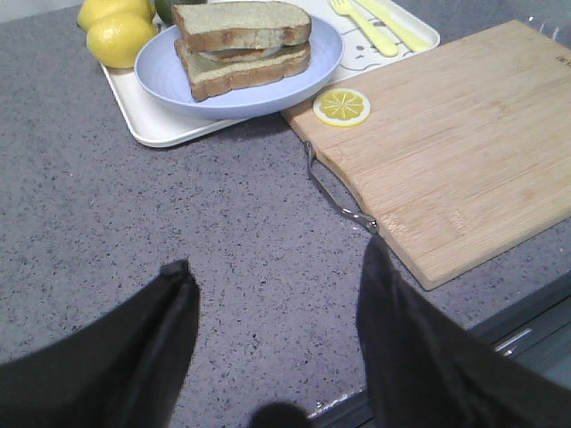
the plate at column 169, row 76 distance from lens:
501 millimetres
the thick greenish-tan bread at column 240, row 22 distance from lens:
444 millimetres
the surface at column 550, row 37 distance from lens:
545 millimetres
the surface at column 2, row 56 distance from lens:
557 millimetres
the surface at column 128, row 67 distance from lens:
513 millimetres
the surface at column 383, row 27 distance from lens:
568 millimetres
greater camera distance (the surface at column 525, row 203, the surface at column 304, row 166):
the surface at column 304, row 166
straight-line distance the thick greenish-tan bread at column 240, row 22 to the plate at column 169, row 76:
111 millimetres
